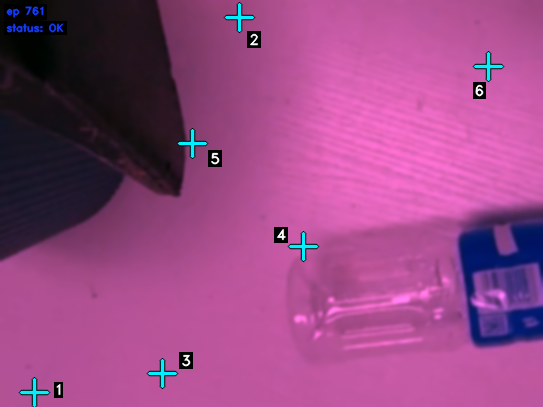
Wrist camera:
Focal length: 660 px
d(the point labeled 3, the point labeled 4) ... 14.4 cm
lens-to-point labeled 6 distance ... 35.3 cm
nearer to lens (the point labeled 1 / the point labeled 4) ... the point labeled 4
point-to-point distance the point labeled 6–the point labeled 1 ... 39.7 cm
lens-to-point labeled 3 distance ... 46.4 cm
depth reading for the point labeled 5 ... 42.3 cm
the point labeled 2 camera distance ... 39.8 cm
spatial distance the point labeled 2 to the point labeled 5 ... 8.1 cm
